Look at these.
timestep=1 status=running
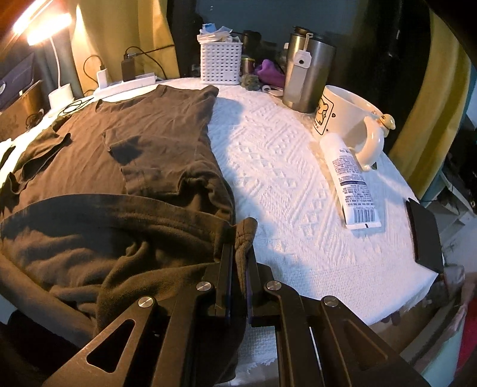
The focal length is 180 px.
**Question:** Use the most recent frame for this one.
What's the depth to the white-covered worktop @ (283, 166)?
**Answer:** 19.4cm

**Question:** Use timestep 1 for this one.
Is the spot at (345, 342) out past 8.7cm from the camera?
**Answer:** no

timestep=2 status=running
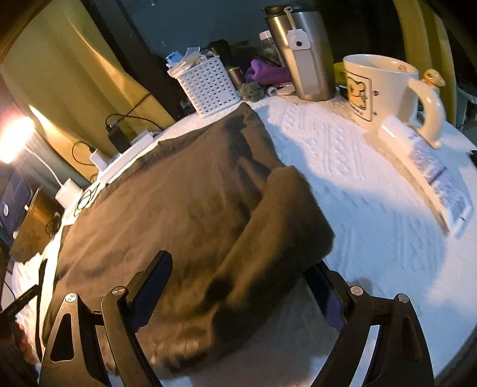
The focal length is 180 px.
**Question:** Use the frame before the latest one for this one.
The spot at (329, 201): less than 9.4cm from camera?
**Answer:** no

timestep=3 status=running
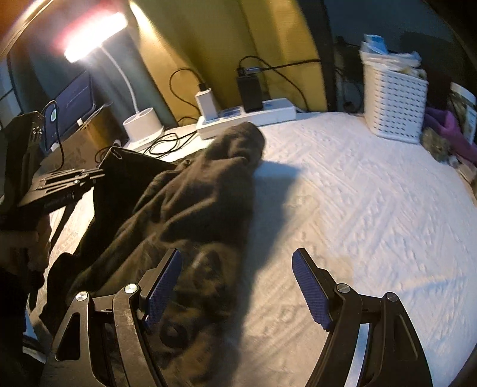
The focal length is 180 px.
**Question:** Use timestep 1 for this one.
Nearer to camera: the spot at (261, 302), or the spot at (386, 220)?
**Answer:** the spot at (261, 302)

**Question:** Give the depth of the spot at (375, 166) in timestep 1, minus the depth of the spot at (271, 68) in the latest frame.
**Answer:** -3.6cm

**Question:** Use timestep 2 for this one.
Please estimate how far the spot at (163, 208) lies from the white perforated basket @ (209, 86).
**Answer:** 26.6cm

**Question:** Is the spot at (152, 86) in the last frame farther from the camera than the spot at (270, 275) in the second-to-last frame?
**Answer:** yes

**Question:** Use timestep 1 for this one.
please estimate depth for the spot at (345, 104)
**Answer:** 17.3cm

